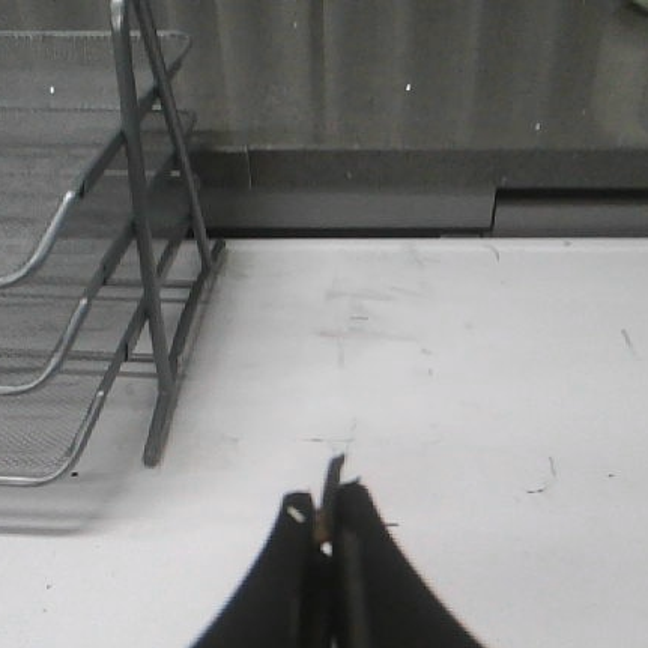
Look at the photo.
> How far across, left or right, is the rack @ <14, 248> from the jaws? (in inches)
left: 6.4 inches
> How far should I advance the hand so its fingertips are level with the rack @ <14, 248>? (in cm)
about 28.3 centimetres
